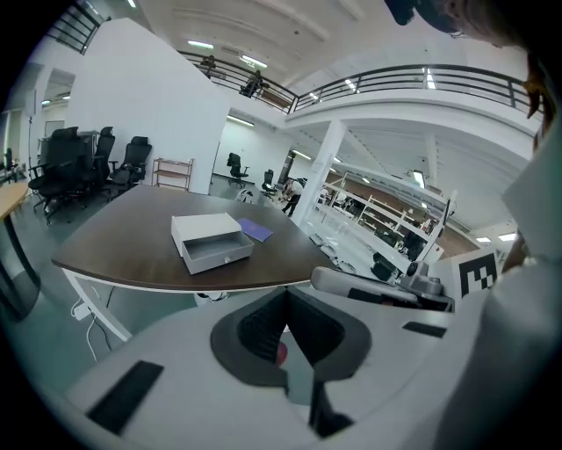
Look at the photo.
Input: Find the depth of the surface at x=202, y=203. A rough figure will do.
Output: Approximately 80 cm
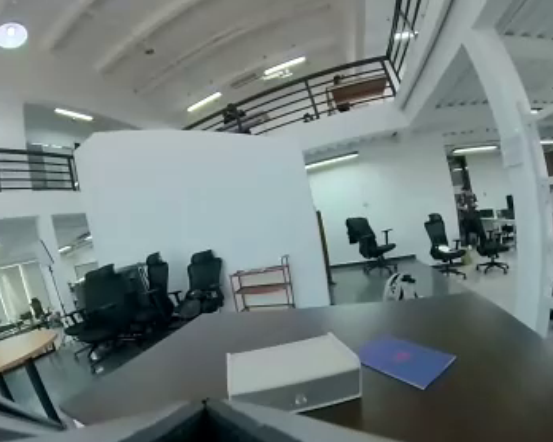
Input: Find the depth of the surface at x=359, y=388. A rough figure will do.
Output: Approximately 38 cm
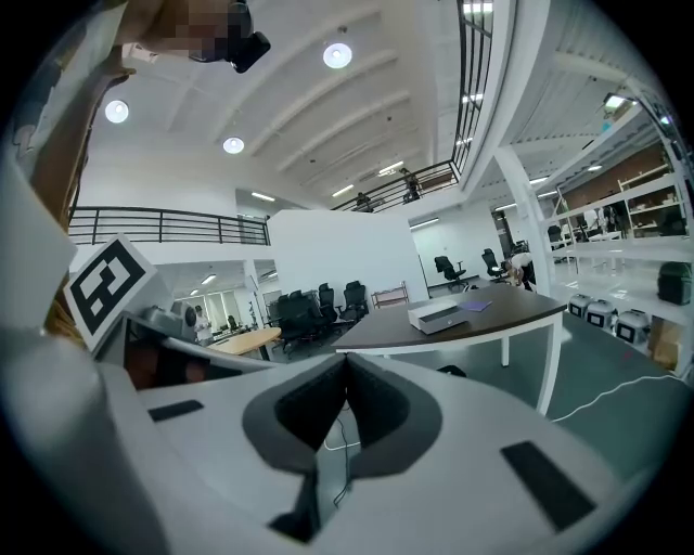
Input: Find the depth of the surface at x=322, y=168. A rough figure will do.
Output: Approximately 667 cm
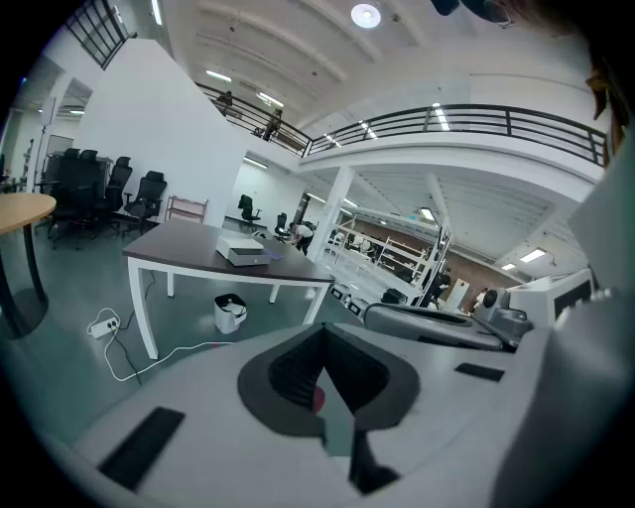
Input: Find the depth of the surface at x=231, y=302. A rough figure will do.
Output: Approximately 121 cm
